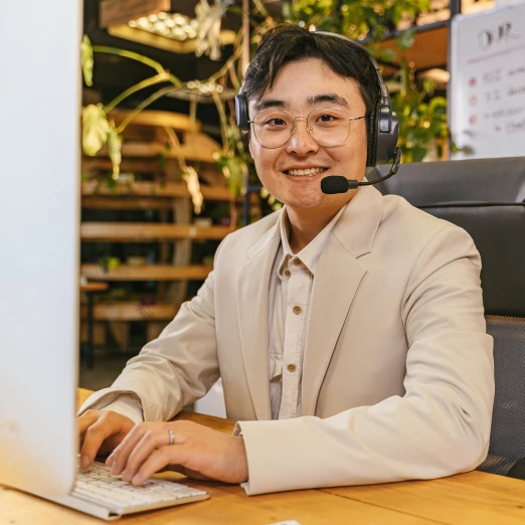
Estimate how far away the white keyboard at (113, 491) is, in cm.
70.0
